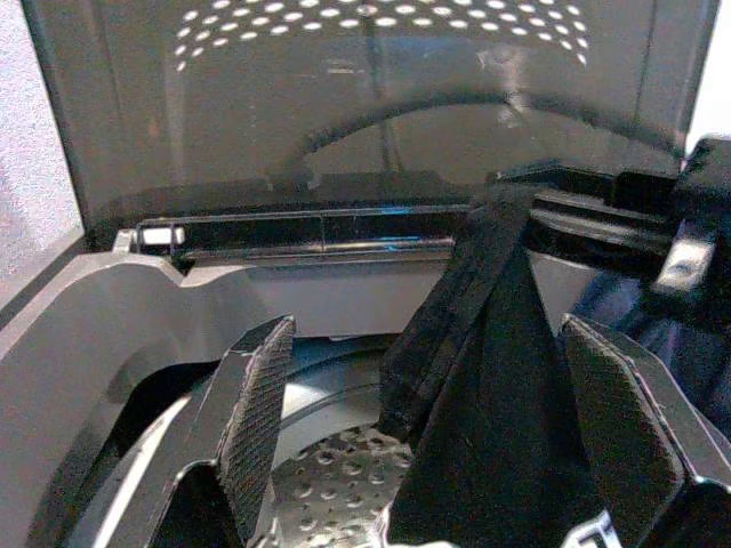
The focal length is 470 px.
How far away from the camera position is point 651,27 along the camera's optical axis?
12.05 inches

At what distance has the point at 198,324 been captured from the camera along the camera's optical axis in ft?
1.12

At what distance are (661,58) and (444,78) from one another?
0.15m

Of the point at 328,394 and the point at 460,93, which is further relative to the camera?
the point at 328,394

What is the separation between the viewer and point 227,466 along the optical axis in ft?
0.23

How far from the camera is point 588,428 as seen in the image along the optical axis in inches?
3.76

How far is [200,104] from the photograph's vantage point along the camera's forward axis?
313 mm

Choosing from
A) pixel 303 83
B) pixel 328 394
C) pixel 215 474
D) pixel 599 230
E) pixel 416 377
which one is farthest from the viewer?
pixel 328 394

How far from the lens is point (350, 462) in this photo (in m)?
0.51

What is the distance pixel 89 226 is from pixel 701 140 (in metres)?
0.36

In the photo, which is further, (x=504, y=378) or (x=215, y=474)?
(x=504, y=378)

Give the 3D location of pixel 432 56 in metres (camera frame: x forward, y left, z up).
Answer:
(0.311, -0.043, 0.144)

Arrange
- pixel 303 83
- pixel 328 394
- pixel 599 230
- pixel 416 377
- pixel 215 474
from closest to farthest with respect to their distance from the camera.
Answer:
1. pixel 215 474
2. pixel 599 230
3. pixel 416 377
4. pixel 303 83
5. pixel 328 394

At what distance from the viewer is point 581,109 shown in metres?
0.33

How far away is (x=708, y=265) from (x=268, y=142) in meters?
0.27

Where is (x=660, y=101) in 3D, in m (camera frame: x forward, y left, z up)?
(0.329, -0.209, 0.122)

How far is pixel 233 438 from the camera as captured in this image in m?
0.07

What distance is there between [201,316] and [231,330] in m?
0.03

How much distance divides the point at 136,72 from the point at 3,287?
0.503 ft

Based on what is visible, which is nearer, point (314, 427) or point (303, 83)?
point (303, 83)

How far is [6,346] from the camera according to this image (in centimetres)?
23.2

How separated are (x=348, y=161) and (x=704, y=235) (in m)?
0.24

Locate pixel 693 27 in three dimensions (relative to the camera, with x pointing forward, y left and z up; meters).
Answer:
(0.306, -0.215, 0.161)
